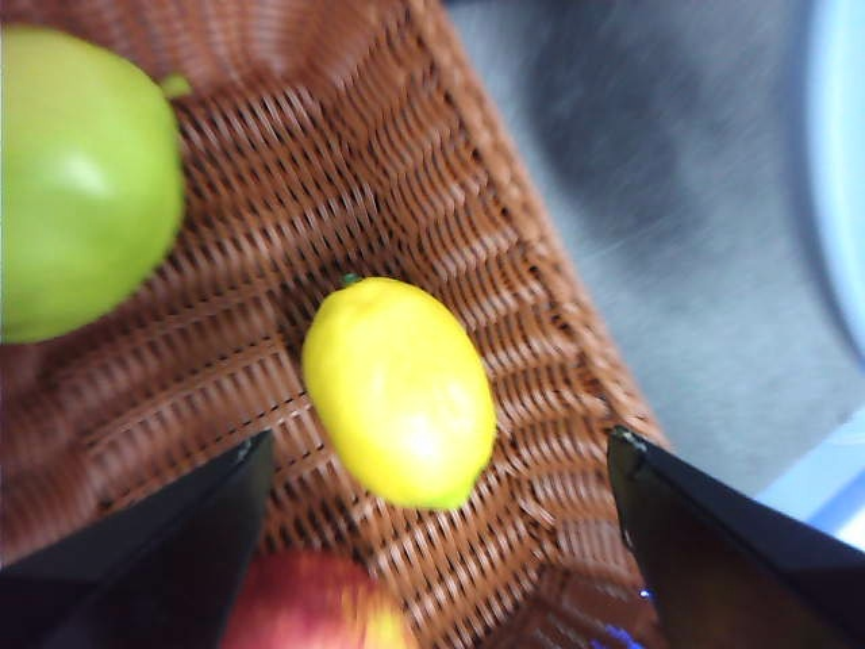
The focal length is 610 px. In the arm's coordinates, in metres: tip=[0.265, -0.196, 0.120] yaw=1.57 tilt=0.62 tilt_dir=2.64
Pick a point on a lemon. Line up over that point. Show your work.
Lemon: pixel (395, 377)
Going straight down, the gripper lands at: (386, 445)
Error right in the picture ≈ 0.003 m
Error up in the picture ≈ 0.020 m
Picture right, in the arm's axes = (cos(yaw), sin(yaw)) = (cos(1.57), sin(1.57)) = (0.001, 1.000)
Picture up, in the arm's axes = (-sin(yaw), cos(yaw)) = (-1.000, 0.001)
Move = error right × picture right + error up × picture up = 0.003 × (0.001, 1.000) + 0.020 × (-1.000, 0.001) = (-0.020, 0.003) m
Target = tip + move = (0.265, -0.196) + (-0.020, 0.003) = (0.245, -0.193) m
Distance to move = √((-0.020)² + 0.003²) = 0.02022 m
Lined up to begin with (within 0.02 m)? 0.02022 ≥ 0.02, so no
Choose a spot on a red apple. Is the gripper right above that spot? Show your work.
Red apple: pixel (304, 601)
Going straight down, the gripper lands at: (386, 445)
Error right in the picture ≈ -0.022 m
Error up in the picture ≈ -0.039 m
Picture right, in the arm's axes = (cos(yaw), sin(yaw)) = (cos(1.57), sin(1.57)) = (0.001, 1.000)
Picture up, in the arm's axes = (-sin(yaw), cos(yaw)) = (-1.000, 0.001)
Move = error right × picture right + error up × picture up = -0.022 × (0.001, 1.000) + (-0.039) × (-1.000, 0.001) = (0.039, -0.022) m
Target = tip + move = (0.265, -0.196) + (0.039, -0.022) = (0.304, -0.218) m
Distance to move = √(0.039² + (-0.022)²) = 0.045 m
Lined up (within 0.02 m)? 0.045 ≥ 0.02, so no
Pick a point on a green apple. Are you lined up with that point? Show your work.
Green apple: pixel (91, 142)
Going straight down, the gripper lands at: (386, 445)
Error right in the picture ≈ -0.080 m
Error up in the picture ≈ 0.076 m
Picture right, in the arm's axes = (cos(yaw), sin(yaw)) = (cos(1.57), sin(1.57)) = (0.001, 1.000)
Picture up, in the arm's axes = (-sin(yaw), cos(yaw)) = (-1.000, 0.001)
Move = error right × picture right + error up × picture up = -0.080 × (0.001, 1.000) + 0.076 × (-1.000, 0.001) = (-0.076, -0.080) m
Target = tip + move = (0.265, -0.196) + (-0.076, -0.080) = (0.189, -0.276) m
Distance to move = √((-0.076)² + (-0.080)²) = 0.110 m
Lined up (within 0.02 m)? 0.110 ≥ 0.02, so no
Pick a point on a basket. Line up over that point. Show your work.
Basket: pixel (346, 148)
Going straight down, the gripper lands at: (386, 445)
Error right in the picture ≈ -0.004 m
Error up in the picture ≈ 0.118 m
Picture right, in the arm's axes = (cos(yaw), sin(yaw)) = (cos(1.57), sin(1.57)) = (0.001, 1.000)
Picture up, in the arm's axes = (-sin(yaw), cos(yaw)) = (-1.000, 0.001)
Move = error right × picture right + error up × picture up = -0.004 × (0.001, 1.000) + 0.118 × (-1.000, 0.001) = (-0.118, -0.004) m
Target = tip + move = (0.265, -0.196) + (-0.118, -0.004) = (0.147, -0.200) m
Distance to move = √((-0.118)² + (-0.004)²) = 0.118 m
Lined up to begin with (within 0.02 m)? 0.118 ≥ 0.02, so no
